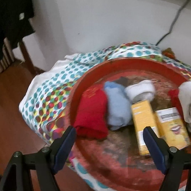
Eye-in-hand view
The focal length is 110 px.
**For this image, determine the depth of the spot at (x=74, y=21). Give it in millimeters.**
It's 524 millimeters away.

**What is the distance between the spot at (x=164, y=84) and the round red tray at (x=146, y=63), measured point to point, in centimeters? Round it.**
It's about 8 centimeters.

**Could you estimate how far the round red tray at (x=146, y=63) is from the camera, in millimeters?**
Close to 279 millimeters.

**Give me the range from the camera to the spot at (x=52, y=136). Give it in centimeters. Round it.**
I'd say 20 centimeters.

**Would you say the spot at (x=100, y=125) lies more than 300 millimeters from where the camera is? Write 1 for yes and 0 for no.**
0

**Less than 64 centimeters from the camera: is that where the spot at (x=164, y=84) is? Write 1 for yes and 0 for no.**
1

